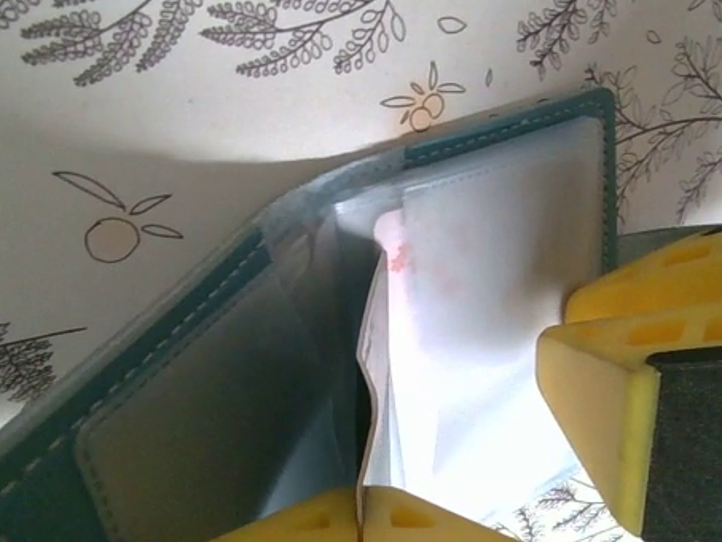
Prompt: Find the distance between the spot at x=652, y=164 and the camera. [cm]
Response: 16.7

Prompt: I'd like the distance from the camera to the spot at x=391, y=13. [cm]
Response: 11.6

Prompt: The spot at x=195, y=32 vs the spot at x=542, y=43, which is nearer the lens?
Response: spot at x=195, y=32

